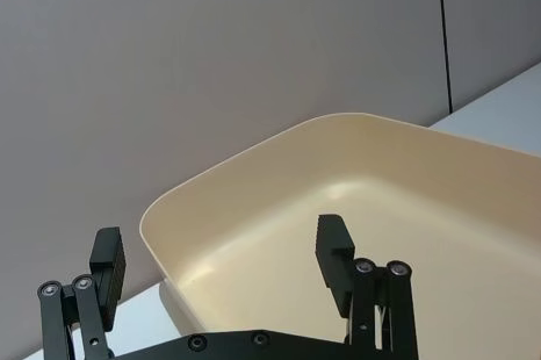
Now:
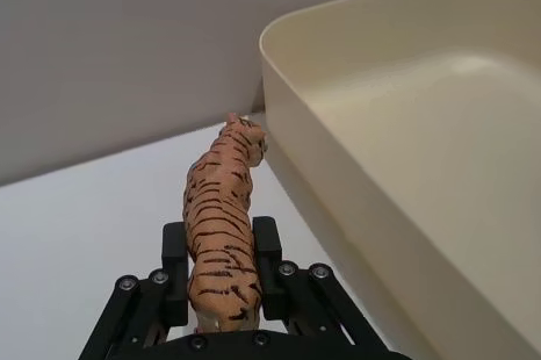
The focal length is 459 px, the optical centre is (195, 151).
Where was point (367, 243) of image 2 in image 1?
out of view
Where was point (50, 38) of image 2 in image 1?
out of view
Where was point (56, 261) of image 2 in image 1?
out of view
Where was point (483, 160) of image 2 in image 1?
hidden
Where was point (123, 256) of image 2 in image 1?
out of view
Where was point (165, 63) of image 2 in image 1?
[49, 249]
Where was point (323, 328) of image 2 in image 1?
on the gripper
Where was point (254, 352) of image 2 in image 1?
on the gripper
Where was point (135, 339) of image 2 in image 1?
on the gripper
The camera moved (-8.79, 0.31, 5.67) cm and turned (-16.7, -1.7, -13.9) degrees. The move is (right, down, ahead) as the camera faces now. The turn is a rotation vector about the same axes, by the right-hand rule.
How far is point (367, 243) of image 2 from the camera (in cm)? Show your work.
Match in image 1: out of view, so can't triangulate
Estimated depth ≈ 25.2 cm
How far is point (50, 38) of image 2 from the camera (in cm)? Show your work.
Match in image 1: out of view, so can't triangulate
Estimated depth ≈ 27.6 cm
